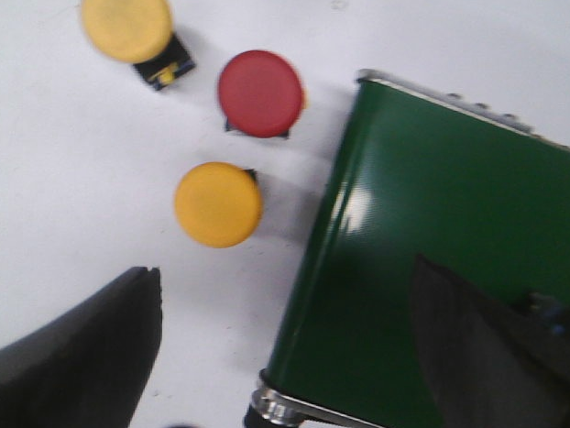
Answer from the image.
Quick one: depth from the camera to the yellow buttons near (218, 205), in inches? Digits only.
7.7

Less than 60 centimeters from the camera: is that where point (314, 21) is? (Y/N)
Y.

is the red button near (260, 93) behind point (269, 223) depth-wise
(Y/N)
N.

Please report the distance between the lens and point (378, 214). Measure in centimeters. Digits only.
20.6

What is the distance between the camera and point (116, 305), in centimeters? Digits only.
9.4

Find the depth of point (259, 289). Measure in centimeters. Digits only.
27.5

